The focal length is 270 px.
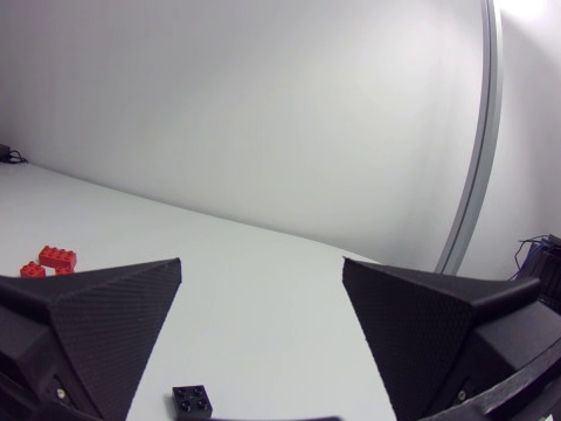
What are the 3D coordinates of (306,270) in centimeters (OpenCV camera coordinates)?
(5.9, 13.5, 58.5)

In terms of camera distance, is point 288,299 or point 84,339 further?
point 288,299

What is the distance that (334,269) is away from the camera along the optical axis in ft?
2.057

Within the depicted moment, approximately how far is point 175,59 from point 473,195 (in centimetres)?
93.1

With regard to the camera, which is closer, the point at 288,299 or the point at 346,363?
the point at 346,363

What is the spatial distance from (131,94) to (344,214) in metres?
0.775

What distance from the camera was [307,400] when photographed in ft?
0.785

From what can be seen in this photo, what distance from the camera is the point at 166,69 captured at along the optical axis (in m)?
0.671

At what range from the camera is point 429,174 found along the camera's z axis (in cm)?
79.2

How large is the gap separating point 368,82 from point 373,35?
16.6 centimetres

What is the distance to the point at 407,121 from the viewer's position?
744 millimetres

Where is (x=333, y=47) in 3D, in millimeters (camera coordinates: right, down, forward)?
(166, -483, 677)

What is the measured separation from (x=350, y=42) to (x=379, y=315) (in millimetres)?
821

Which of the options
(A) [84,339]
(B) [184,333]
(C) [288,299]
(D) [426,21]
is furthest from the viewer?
(D) [426,21]

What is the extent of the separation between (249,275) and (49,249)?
36.9 centimetres

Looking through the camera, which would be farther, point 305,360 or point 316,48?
point 316,48

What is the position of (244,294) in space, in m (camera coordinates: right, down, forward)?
(-0.059, 0.141, 0.430)

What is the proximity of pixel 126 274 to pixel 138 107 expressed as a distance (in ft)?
2.671

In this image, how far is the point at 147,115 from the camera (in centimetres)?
70.6

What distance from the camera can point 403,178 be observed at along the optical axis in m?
0.792

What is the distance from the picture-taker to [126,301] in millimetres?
66

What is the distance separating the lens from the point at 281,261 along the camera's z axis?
599 millimetres

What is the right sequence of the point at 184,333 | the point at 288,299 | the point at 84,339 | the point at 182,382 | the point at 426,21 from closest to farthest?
the point at 84,339, the point at 182,382, the point at 184,333, the point at 288,299, the point at 426,21
